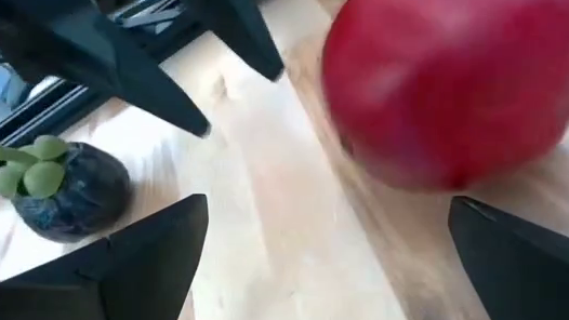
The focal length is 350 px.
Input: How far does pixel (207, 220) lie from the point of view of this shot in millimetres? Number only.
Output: 112
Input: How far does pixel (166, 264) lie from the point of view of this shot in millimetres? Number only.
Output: 82
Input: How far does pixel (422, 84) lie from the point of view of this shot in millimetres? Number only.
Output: 90
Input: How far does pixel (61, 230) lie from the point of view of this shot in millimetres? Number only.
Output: 208
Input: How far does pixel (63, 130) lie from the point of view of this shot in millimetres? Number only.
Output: 350
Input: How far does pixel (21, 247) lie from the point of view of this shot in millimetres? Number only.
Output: 274
